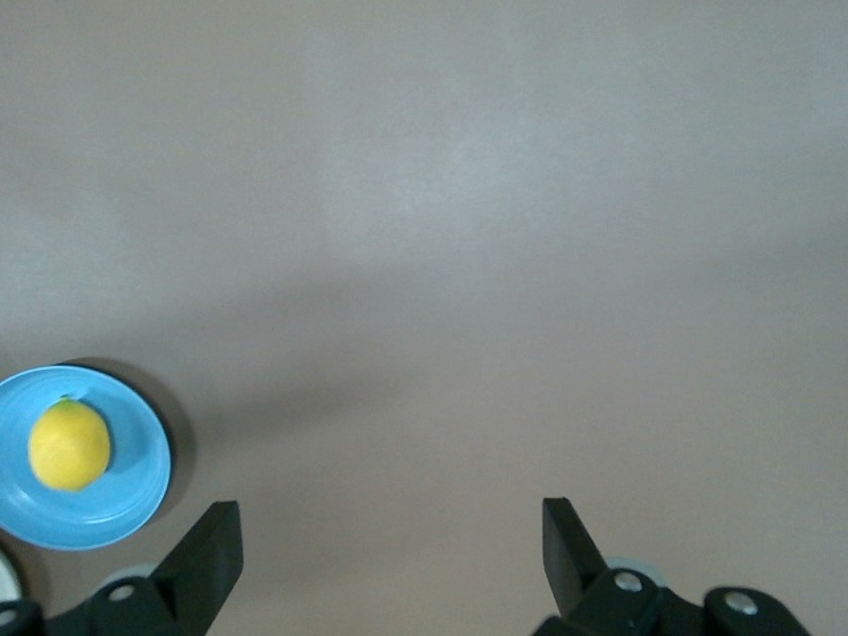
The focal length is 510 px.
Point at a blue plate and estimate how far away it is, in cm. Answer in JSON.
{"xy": [138, 467], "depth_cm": 54.3}
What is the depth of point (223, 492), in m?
0.57
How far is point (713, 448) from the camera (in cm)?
59.5
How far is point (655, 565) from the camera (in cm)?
61.7
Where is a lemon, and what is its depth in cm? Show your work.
Pixel: (69, 445)
Endpoints: (70, 399), (70, 490)
Size in the image = 490 - 399 = 91 px
Actual size ≈ 8.8 cm
Distance = focal length * actual size / size in the image = 510 * 8.8 / 91 = 49.3 cm
